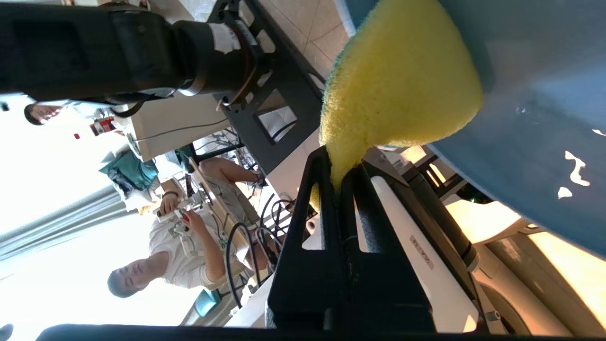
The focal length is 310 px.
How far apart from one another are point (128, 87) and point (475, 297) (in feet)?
1.391

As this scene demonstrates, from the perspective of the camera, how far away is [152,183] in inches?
150.23

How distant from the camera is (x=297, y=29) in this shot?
150.7 centimetres

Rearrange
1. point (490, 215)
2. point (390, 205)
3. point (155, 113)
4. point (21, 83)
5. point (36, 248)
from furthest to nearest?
point (36, 248)
point (155, 113)
point (490, 215)
point (390, 205)
point (21, 83)

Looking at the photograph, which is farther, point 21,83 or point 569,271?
point 569,271

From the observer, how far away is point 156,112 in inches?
54.70

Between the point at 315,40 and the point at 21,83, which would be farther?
the point at 315,40

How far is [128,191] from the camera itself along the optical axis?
379.5cm

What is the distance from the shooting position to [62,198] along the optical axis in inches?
146.64

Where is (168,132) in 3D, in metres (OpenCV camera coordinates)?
(-0.647, -0.182, 1.462)

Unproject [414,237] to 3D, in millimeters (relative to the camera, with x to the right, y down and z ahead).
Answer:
(119, 72, 327)

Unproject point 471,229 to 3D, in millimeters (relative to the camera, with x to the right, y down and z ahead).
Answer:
(541, 191, 981)

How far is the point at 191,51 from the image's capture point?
33.2cm

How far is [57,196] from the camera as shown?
366.9 cm

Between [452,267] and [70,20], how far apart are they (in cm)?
43.9

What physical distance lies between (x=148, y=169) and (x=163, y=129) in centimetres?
264.4

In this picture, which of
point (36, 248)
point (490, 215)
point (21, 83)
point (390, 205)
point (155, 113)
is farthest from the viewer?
point (36, 248)

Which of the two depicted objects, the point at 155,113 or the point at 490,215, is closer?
the point at 490,215

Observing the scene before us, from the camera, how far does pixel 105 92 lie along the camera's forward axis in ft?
0.877

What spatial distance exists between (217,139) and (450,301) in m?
2.142

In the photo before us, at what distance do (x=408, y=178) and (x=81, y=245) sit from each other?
446.3 cm

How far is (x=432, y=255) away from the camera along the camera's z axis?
33.9cm

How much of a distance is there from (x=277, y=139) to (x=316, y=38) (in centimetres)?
118.6
